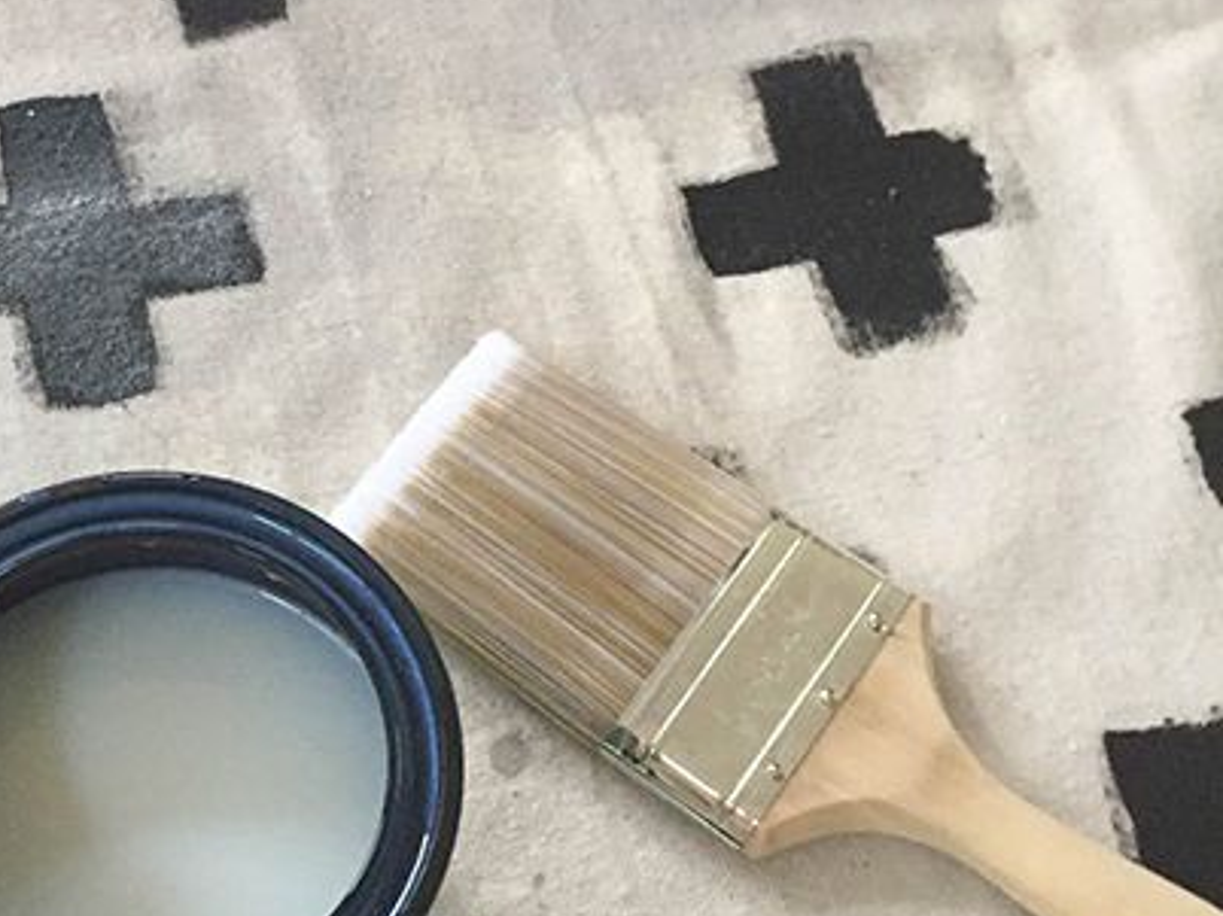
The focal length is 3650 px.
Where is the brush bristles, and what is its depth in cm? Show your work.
Location: (552, 531)
Edges: (403, 433), (686, 622)
Size in the image = √((686 − 403)² + (622 − 433)²) = 340 px
Physical size ≈ 6.8 cm
Distance = focal length × physical size ÷ size in the image = 3650 × 6.8 ÷ 340 = 73.0 cm
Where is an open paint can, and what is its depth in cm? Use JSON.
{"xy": [147, 817], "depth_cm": 66.6}
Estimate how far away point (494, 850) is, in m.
0.741
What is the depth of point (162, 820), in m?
0.666
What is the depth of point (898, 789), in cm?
72.3
